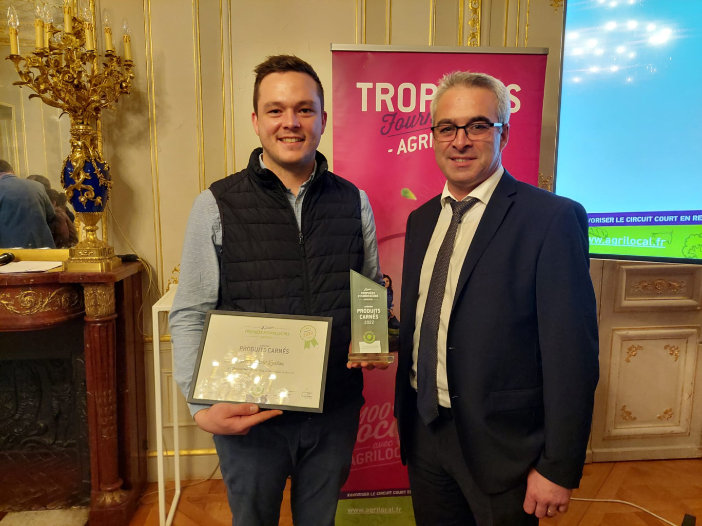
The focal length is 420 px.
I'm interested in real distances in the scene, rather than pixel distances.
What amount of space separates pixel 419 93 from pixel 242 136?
1011mm

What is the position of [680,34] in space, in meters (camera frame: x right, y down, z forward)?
(1.13, -0.79, 1.44)

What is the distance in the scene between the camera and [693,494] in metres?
2.30

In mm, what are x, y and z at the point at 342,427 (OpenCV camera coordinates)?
(-27, 496, 1264)

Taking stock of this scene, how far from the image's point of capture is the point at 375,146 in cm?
187

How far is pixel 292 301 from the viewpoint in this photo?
46.1 inches

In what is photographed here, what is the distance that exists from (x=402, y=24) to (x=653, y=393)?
105 inches

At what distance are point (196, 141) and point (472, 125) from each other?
1678mm

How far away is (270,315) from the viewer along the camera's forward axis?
111 centimetres

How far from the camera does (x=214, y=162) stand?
2.31m

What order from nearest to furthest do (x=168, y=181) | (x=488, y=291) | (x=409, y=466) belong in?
(x=488, y=291)
(x=409, y=466)
(x=168, y=181)

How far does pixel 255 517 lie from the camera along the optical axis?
124 centimetres

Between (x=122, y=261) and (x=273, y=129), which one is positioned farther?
(x=122, y=261)

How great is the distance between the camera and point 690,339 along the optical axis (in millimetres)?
2553

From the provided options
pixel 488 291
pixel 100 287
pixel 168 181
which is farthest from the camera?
pixel 168 181

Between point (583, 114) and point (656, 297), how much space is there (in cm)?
142

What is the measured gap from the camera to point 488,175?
1157mm

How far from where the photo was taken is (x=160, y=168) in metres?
2.27

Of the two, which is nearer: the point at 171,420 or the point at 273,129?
the point at 273,129

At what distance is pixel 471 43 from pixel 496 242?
1.77 m

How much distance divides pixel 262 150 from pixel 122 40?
1462mm

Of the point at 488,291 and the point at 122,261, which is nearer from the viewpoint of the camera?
the point at 488,291

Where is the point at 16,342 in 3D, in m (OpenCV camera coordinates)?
(-1.70, 0.40, 2.13)
